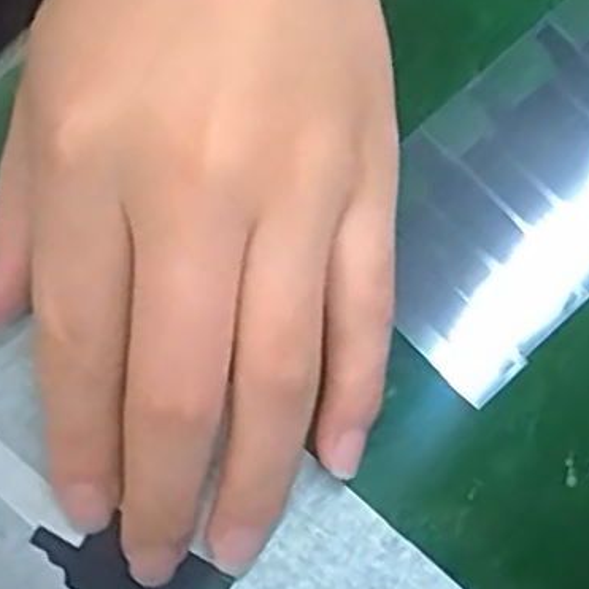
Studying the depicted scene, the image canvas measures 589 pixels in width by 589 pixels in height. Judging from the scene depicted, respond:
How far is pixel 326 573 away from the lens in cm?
19.5

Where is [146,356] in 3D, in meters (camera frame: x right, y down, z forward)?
(-0.026, 0.011, 0.170)

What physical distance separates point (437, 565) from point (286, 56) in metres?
0.107

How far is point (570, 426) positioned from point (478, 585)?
40 mm

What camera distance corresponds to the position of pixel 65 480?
19.3 centimetres

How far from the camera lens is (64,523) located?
0.202m

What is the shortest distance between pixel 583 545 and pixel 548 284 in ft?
0.187

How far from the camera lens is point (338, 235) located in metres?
0.184

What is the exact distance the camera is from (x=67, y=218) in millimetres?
175

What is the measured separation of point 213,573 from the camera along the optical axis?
0.197 meters

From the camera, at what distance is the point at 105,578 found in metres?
0.198

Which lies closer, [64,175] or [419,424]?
[64,175]

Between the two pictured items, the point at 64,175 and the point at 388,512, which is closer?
the point at 64,175

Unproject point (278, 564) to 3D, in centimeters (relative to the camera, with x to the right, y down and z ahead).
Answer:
(-0.3, 5.7, 19.7)

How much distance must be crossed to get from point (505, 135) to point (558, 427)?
6.9 cm

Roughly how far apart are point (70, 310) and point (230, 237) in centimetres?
3.3

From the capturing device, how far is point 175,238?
16.9cm

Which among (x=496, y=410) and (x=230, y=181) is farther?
(x=496, y=410)

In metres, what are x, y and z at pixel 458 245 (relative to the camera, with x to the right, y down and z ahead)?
(0.037, -0.011, 0.210)

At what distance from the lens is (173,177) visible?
16.7 centimetres

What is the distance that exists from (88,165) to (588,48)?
4.80 inches
